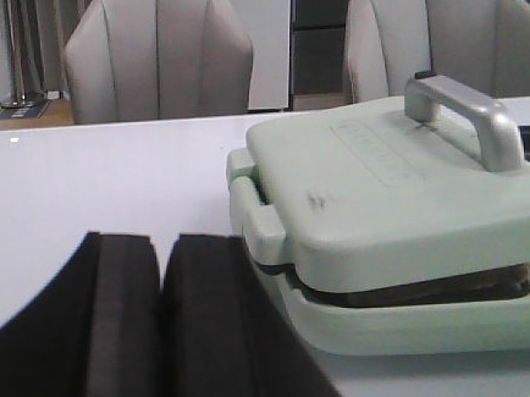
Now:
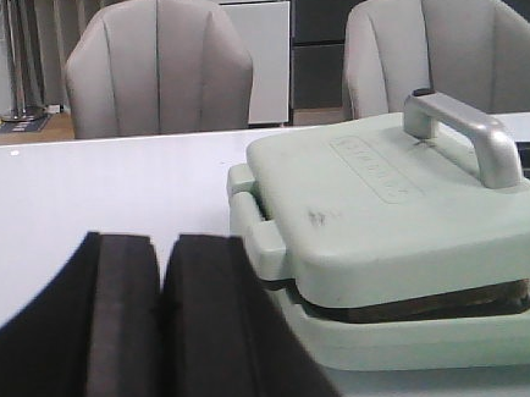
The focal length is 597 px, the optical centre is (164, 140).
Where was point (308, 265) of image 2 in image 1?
[307, 250]
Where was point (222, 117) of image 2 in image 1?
[222, 103]
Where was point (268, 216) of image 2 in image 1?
[267, 201]
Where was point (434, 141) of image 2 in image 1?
[435, 124]
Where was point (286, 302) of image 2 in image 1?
[285, 287]
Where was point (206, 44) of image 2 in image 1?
[207, 28]
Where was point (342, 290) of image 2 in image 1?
[342, 275]
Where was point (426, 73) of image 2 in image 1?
[428, 56]
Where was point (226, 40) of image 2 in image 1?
[226, 24]
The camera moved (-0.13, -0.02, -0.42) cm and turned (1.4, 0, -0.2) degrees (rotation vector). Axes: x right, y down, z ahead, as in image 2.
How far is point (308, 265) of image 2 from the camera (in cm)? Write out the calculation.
Same point in image 1: (307, 250)
Lens distortion: small
With the camera's turn undone = (307, 250) rotated by (-1.4, 0, 0.2) degrees = (307, 266)
Parallax in x = 307 − 308 = -1 px, too small to triangulate
Depth by eye ≈ 35.4 cm
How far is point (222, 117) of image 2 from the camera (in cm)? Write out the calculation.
Same point in image 1: (222, 103)
Lens distortion: small
With the camera's turn undone = (222, 103) rotated by (-1.4, 0, 0.2) degrees = (222, 118)
Parallax in y = 118 − 117 = 1 px, too small to triangulate
Depth by eye ≈ 155.2 cm
